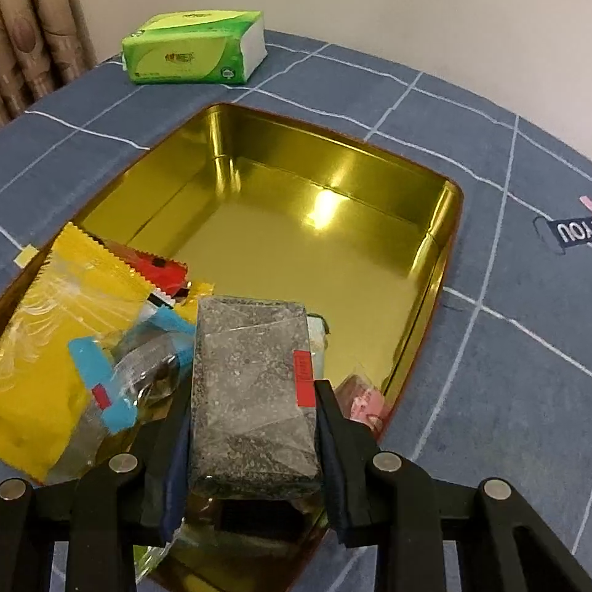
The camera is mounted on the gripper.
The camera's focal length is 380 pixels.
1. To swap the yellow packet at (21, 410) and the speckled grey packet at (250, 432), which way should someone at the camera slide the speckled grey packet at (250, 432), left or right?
left
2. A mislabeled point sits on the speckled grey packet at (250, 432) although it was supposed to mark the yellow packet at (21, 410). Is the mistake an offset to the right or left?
right
